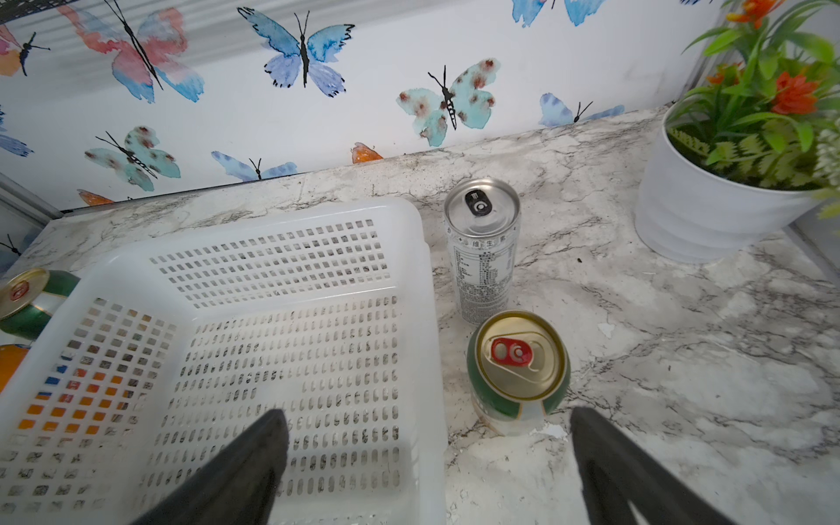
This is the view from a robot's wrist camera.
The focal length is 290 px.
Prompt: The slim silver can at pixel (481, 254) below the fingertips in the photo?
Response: no

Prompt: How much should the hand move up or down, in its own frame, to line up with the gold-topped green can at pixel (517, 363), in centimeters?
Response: 4.4 centimetres down

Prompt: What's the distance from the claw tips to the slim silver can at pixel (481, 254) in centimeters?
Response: roughly 13.1 centimetres

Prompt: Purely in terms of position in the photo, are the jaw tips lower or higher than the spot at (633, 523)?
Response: higher

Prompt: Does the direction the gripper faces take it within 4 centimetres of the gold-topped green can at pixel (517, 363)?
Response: no

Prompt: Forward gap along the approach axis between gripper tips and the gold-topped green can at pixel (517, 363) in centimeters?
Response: roughly 7.2 centimetres

